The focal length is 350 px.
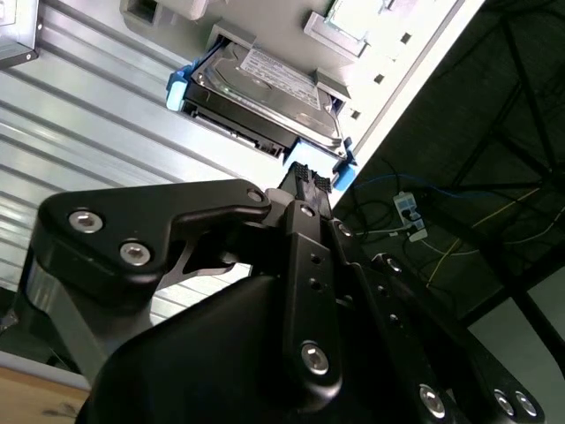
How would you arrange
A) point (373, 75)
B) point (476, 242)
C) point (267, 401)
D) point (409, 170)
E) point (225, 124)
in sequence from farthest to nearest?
point (476, 242) → point (409, 170) → point (373, 75) → point (225, 124) → point (267, 401)

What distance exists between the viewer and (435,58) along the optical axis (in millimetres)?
318

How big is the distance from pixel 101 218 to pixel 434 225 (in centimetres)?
147.4

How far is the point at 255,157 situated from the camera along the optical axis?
0.38 m

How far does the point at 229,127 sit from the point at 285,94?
2.10 inches

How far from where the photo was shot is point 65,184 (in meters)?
0.40

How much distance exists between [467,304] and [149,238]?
72.64 inches

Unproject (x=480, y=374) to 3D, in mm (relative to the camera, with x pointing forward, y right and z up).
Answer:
(84, 49, -40)

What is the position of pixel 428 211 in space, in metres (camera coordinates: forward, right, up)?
(1.329, 0.562, -0.006)

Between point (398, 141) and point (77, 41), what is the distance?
1080 millimetres

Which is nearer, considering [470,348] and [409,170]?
[470,348]

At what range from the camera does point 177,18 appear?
299mm

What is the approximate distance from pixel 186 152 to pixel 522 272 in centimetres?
166.6

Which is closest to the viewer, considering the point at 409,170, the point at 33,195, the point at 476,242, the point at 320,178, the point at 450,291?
the point at 320,178

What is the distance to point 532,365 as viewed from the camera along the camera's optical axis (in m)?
1.36

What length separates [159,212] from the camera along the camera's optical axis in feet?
0.28

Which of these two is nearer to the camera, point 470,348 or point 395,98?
point 470,348

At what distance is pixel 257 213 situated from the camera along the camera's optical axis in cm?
10.8

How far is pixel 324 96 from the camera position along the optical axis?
0.916 ft

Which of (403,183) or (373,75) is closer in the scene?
(373,75)

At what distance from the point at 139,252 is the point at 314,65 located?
28.8 cm

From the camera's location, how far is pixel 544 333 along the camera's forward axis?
1.00 m

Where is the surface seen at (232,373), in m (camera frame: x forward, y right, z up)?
(0.062, -0.009, -0.029)
